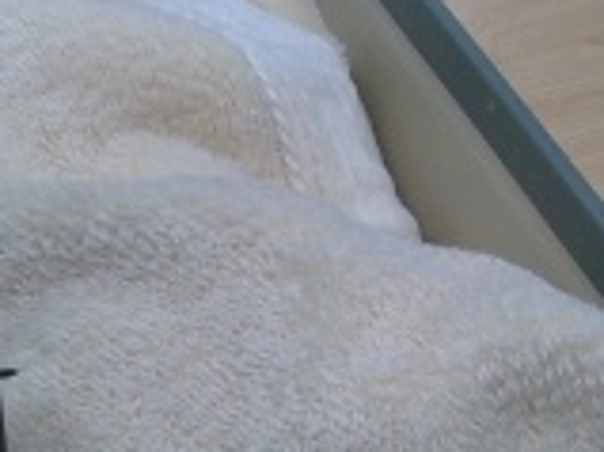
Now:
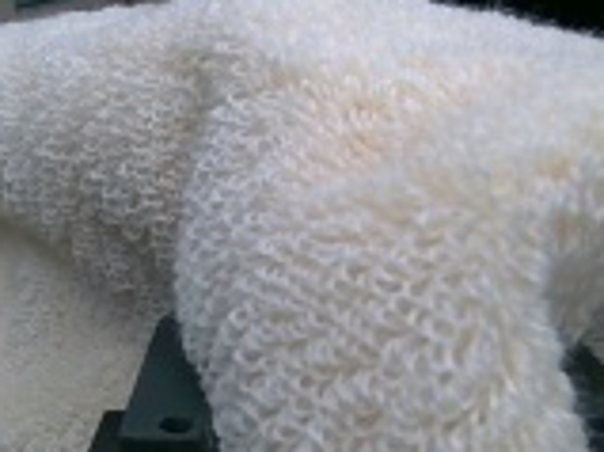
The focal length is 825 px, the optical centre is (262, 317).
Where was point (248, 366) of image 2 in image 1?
moved
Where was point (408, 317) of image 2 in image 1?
moved
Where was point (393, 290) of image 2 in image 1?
moved
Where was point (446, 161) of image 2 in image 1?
moved
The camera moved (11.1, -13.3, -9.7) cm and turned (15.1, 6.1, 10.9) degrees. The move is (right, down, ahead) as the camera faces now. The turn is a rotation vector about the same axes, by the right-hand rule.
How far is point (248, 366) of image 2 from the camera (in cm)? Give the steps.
In image 1: it moved, so can't triangulate
Estimated depth ~ 8.1 cm
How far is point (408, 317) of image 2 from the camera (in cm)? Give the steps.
In image 1: it moved, so can't triangulate
Estimated depth ~ 7.6 cm
